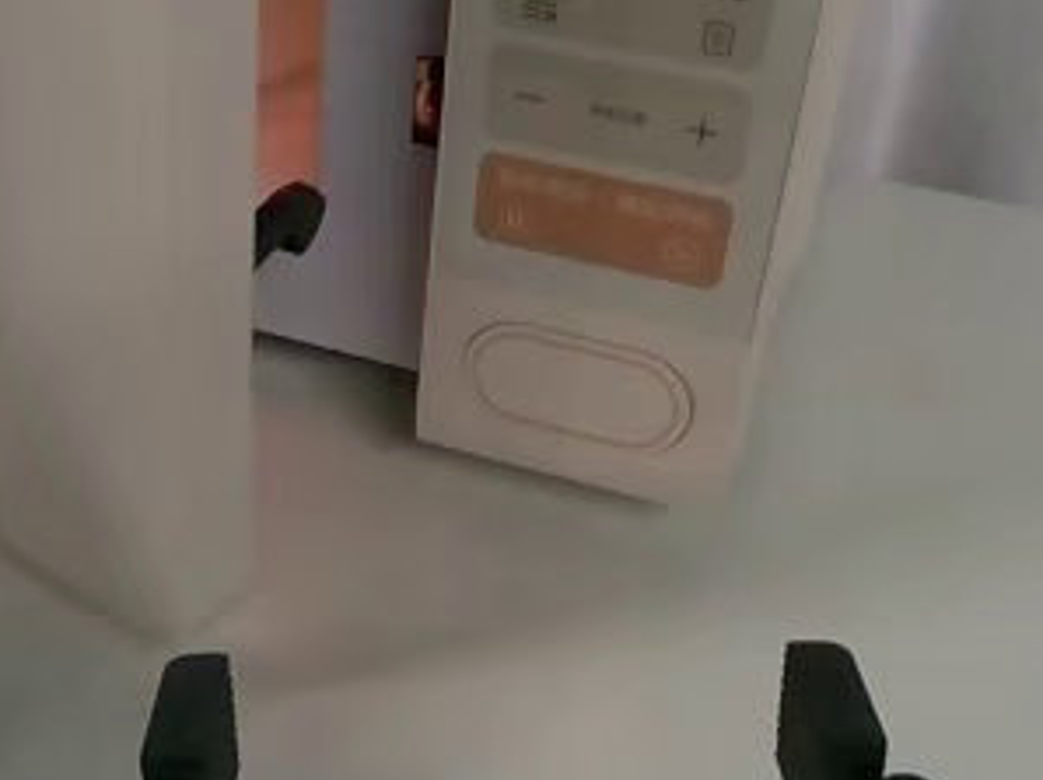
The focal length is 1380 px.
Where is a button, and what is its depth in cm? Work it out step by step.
Pixel: (551, 379)
Opposite edges: (471, 361), (689, 413)
Span in pixels = √((689 − 471)² + (413 − 361)²) = 224 px
Actual span ≈ 5.5 cm
Distance from the camera = focal length × actual span ÷ span in pixels = 1380 × 5.5 ÷ 224 = 33.9 cm
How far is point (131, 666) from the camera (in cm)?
30.6
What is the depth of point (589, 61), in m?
0.301
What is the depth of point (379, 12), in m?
0.320
